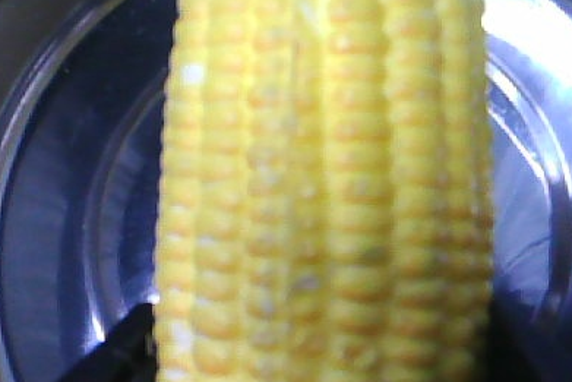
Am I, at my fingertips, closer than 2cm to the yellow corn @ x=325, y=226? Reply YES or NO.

NO

